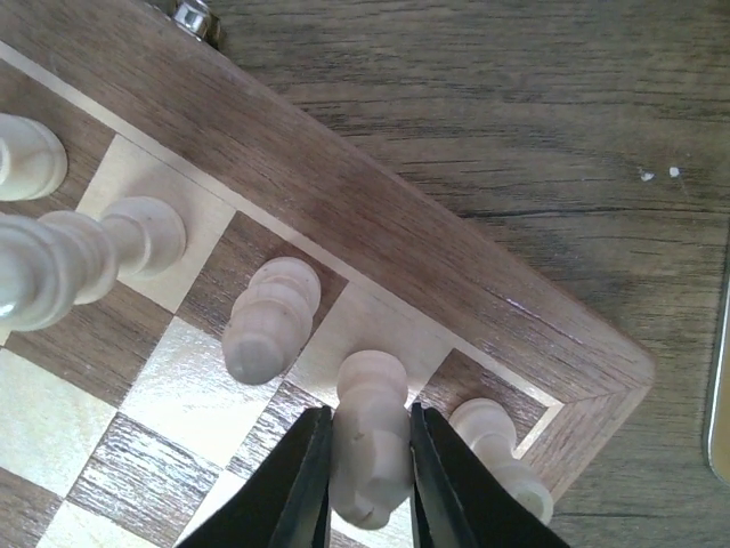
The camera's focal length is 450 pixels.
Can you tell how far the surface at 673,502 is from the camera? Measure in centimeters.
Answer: ~15.2 centimeters
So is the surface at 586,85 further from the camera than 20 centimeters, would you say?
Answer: No
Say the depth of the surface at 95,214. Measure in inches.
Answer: ~4.0 inches
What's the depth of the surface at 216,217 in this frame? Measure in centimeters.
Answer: ~10.2 centimeters
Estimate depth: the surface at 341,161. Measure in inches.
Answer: ~3.9 inches
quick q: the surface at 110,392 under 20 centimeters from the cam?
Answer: Yes
